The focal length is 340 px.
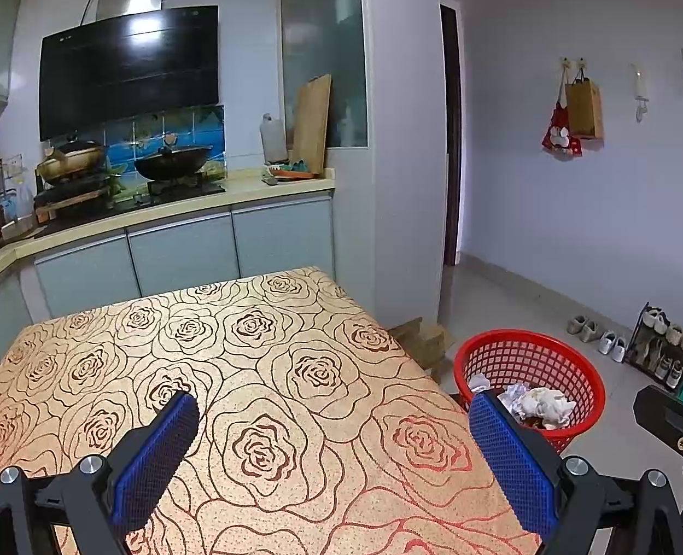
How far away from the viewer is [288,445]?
27.3cm

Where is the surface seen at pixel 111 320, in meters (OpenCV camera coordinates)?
(-0.399, 0.068, 0.485)

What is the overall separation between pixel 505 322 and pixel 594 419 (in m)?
1.595

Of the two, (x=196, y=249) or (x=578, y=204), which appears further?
(x=578, y=204)

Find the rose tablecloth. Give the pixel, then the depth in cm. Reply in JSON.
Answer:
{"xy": [276, 376], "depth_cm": 36.6}

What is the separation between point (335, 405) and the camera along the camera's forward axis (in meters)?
0.321

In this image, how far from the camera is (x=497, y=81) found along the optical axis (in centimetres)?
182.6

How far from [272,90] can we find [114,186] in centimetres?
89.7

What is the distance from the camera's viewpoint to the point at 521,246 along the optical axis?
2067 mm

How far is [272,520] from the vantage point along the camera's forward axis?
0.199 meters

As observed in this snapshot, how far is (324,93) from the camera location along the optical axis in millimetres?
1113

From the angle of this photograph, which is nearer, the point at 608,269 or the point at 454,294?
the point at 608,269

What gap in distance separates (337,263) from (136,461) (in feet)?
4.207

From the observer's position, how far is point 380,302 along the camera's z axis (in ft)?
3.857

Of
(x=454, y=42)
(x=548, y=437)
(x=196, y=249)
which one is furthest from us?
(x=454, y=42)

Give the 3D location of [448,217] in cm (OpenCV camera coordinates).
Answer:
(80.4, -45.5, 242.6)

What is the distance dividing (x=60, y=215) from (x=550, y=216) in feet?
8.401

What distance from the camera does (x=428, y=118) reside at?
1.011 metres
